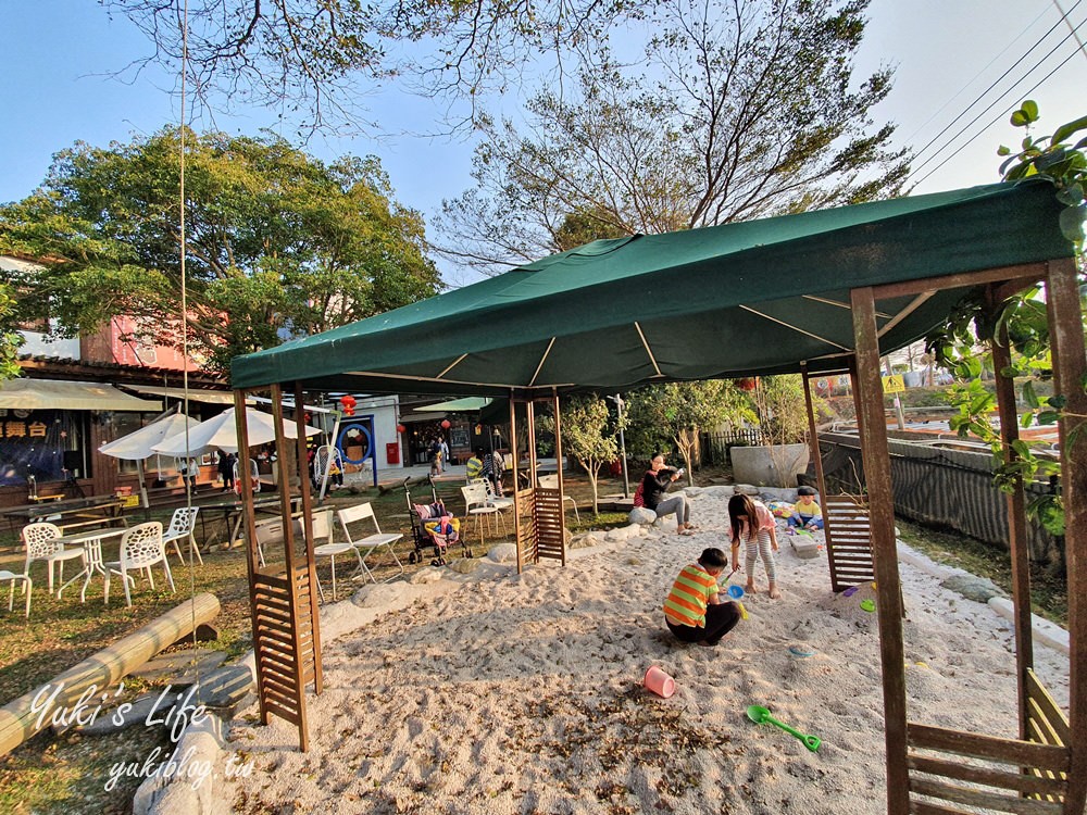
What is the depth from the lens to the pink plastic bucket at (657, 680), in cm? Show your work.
Edge pixels: (644, 672), (675, 693)
True size across the view ≈ 22.5 cm
Apparent size = √((675 − 644)² + (693 − 672)²) = 37 px
Focal length ≈ 470 px
Depth = focal length × true size ÷ apparent size = 470 × 22.5 ÷ 37 = 285.8 cm
